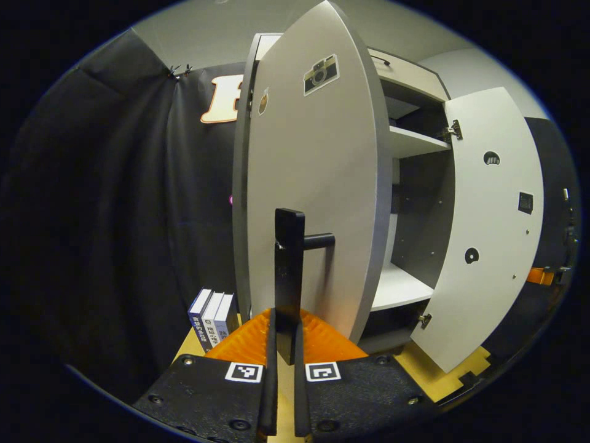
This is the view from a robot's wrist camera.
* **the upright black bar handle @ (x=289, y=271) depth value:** 4.1 inches
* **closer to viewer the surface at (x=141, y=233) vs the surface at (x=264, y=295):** the surface at (x=264, y=295)
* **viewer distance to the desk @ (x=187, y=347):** 18.1 inches
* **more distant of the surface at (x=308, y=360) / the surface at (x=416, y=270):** the surface at (x=416, y=270)
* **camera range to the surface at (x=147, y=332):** 17.7 inches
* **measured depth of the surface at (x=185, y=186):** 25.2 inches
